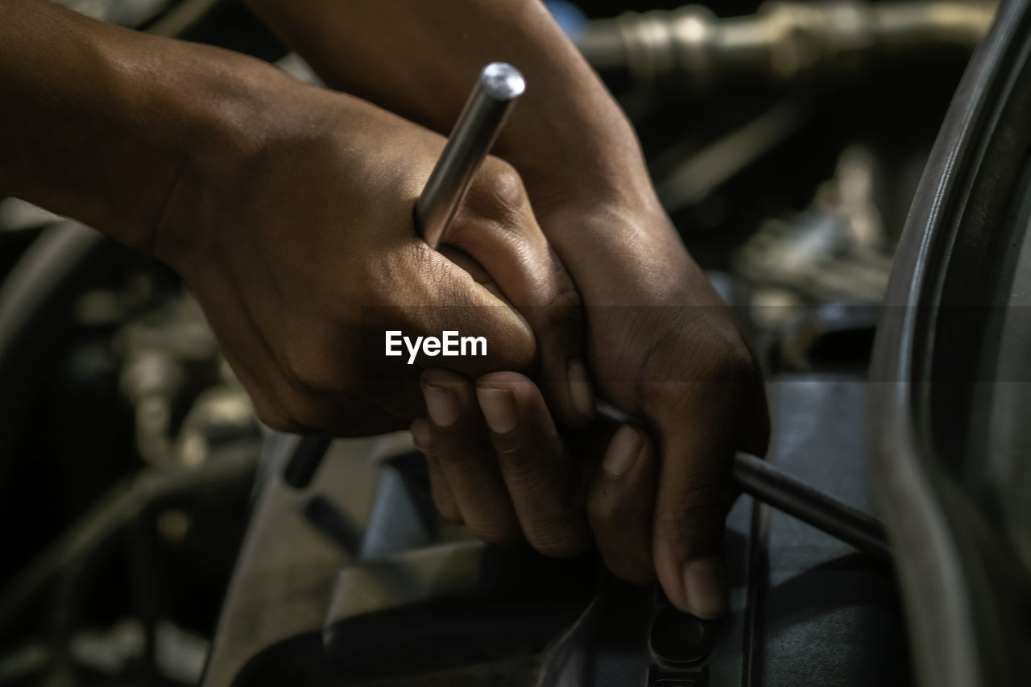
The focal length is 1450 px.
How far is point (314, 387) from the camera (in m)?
0.389
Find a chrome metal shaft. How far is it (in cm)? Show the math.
Pixel: (467, 149)
Endpoints: (422, 235), (508, 64)
Apparent span = √((508 - 422)² + (235 - 64)²) = 191 px
Real span ≈ 4.6 cm
Distance from the camera = focal length · real span / apparent span = 1450 · 4.6 / 191 = 34.9 cm
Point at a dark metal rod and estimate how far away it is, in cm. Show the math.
Pixel: (792, 497)
Endpoints: (598, 404), (887, 543)
Apparent span = √((887 - 598)² + (543 - 404)²) = 321 px
Real span ≈ 8.5 cm
Distance from the camera = focal length · real span / apparent span = 1450 · 8.5 / 321 = 38.4 cm
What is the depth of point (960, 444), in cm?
29.2
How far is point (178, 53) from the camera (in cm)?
40.4
